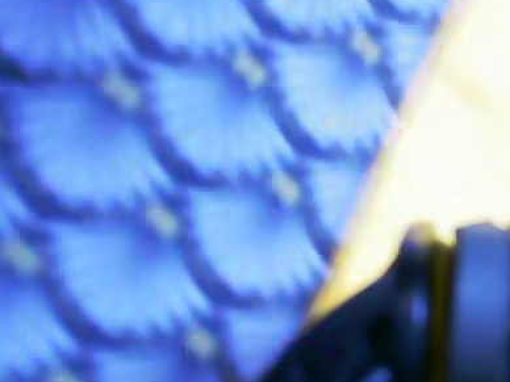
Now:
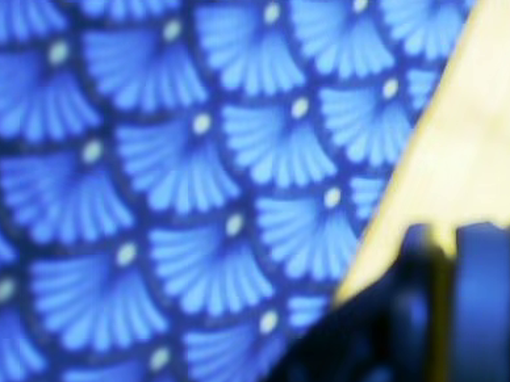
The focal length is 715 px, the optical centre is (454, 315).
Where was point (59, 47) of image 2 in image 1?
out of view
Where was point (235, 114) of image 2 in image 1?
out of view
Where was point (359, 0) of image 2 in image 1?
out of view
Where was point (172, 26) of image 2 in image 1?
out of view
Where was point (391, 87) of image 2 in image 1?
out of view
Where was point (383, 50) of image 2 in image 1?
out of view
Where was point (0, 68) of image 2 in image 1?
out of view
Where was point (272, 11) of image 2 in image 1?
out of view
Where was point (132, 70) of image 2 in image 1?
out of view
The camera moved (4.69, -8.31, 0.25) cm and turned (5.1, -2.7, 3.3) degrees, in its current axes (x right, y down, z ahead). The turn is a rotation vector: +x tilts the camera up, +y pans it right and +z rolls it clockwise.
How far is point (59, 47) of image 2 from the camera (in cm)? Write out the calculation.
In image 1: out of view, so can't triangulate
Estimated depth ≈ 18.0 cm
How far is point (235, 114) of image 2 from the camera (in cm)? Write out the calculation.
In image 1: out of view, so can't triangulate
Estimated depth ≈ 19.3 cm
